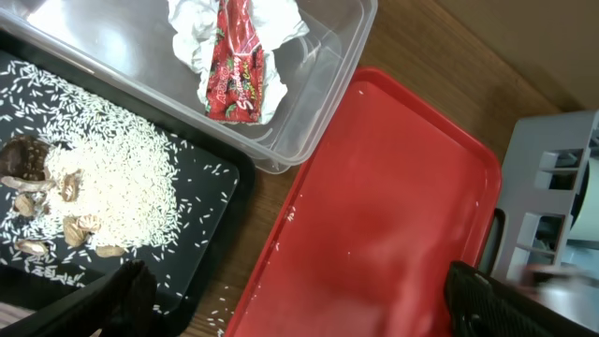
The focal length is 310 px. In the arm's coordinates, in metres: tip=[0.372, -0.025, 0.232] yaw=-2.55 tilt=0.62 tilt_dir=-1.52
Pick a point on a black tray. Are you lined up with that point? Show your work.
Black tray: at (211, 193)
Going straight down, the gripper lands at: (219, 213)
Offset right in the image: about -0.009 m
Offset up in the image: about 0.021 m
Image right, in the arm's axes = (cos(yaw), sin(yaw)) = (cos(-2.55), sin(-2.55)) = (-0.830, -0.558)
Image up, in the arm's axes = (-sin(yaw), cos(yaw)) = (0.558, -0.830)
Move = offset right * image right + offset up * image up = -0.009 * (-0.830, -0.558) + 0.021 * (0.558, -0.830) = (0.019, -0.012) m
Target = tip + move = (0.372, -0.025) + (0.019, -0.012) = (0.391, -0.037) m
Distance to move = sqrt(0.019^2 + (-0.012)^2) = 0.022 m
Lined up (within 0.02 m)? 0.022 >= 0.02, so no
